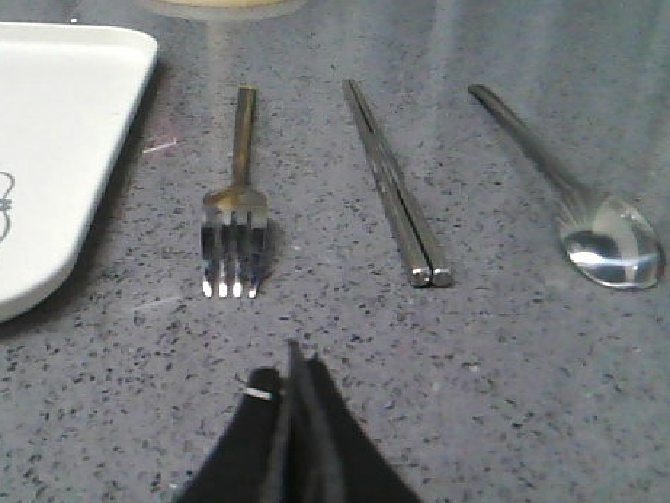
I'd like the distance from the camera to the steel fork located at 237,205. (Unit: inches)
~10.5 inches.
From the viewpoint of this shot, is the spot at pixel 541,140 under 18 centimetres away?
Nope.
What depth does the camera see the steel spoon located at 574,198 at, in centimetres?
~30.4 centimetres.
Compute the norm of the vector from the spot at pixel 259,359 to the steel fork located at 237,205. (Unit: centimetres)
~7.6 centimetres.
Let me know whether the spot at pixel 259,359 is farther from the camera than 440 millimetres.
Nope.
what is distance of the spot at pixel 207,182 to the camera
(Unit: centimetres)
~29.6 centimetres.
